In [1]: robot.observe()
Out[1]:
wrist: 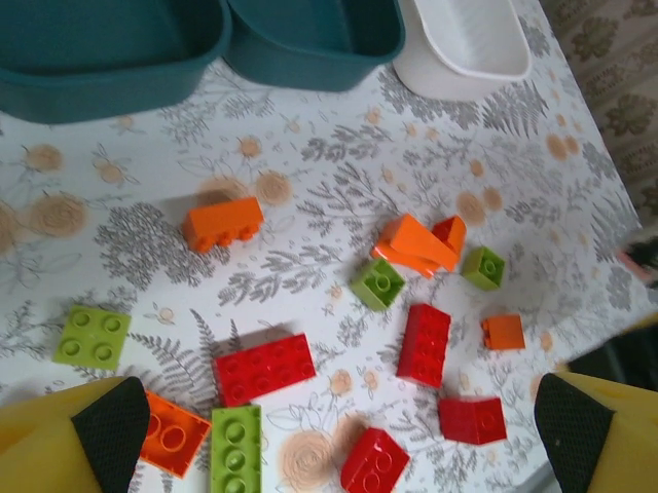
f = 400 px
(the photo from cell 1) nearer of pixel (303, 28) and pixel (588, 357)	pixel (588, 357)
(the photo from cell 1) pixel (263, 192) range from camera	13 inches
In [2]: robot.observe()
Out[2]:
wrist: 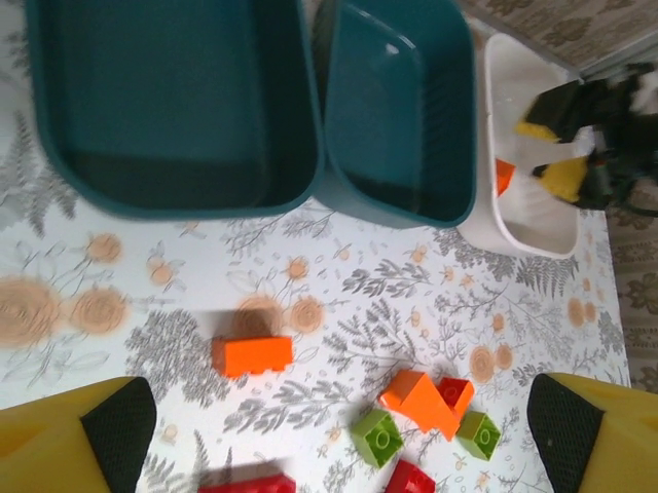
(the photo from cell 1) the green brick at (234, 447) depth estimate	10 inches
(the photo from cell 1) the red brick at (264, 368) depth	10 inches
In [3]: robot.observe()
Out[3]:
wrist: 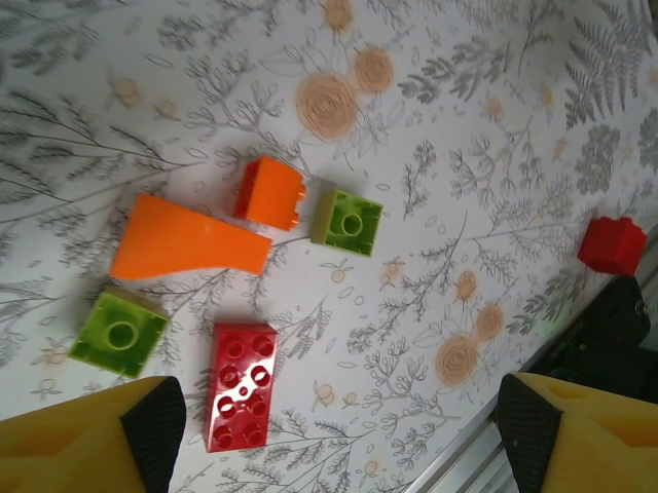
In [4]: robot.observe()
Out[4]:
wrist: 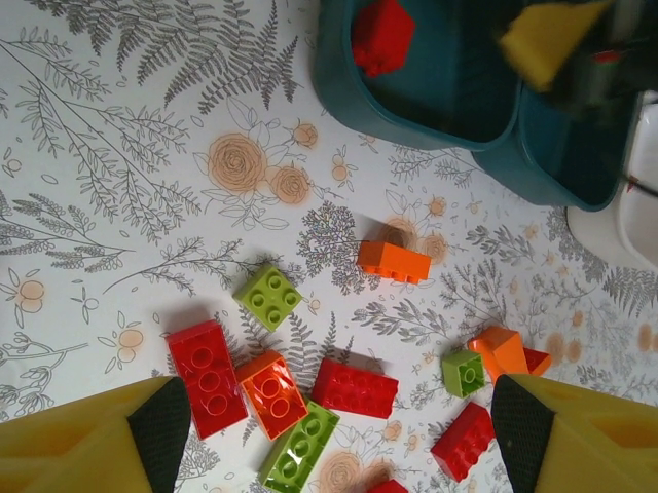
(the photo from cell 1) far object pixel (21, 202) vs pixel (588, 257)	pixel (588, 257)
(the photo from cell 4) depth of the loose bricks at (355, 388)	12 inches
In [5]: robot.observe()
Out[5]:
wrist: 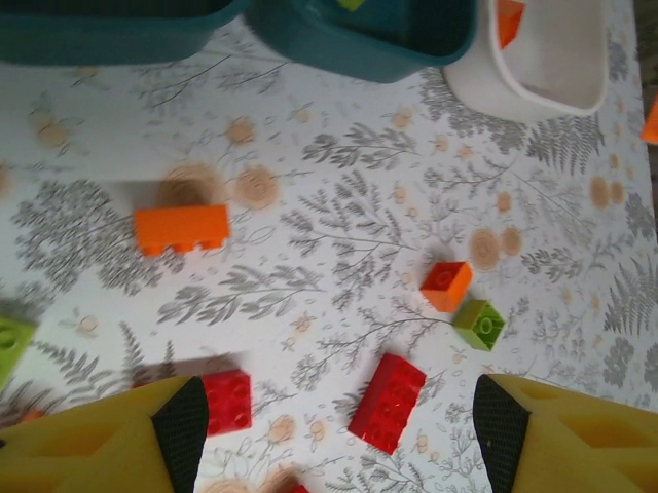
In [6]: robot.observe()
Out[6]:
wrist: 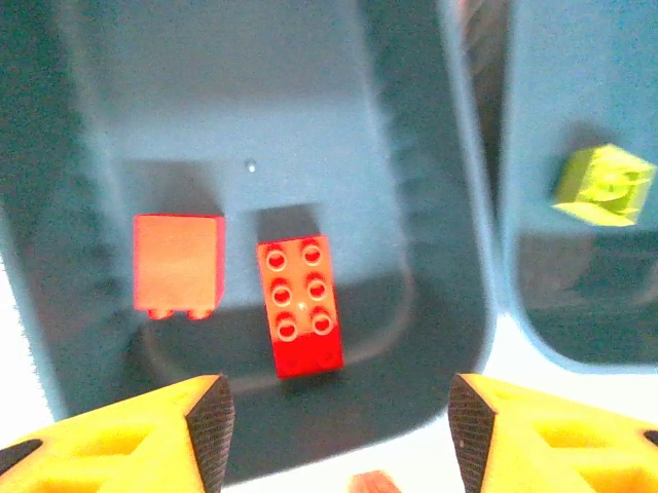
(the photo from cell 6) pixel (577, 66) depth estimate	9 inches
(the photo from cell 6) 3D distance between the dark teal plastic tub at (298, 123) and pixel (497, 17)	4 inches
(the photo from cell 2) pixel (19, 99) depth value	10 inches
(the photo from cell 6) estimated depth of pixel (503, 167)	6 inches
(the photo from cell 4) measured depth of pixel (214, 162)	10 inches
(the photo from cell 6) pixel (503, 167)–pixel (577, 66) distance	5 inches
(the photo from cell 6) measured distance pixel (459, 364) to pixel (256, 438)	3 inches
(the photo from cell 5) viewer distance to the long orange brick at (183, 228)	8 inches
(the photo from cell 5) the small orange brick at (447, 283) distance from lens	12 inches
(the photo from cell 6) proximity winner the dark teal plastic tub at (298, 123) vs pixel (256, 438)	pixel (256, 438)
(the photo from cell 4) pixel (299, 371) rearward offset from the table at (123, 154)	2 inches
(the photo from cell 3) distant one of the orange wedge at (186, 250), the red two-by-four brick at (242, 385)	the red two-by-four brick
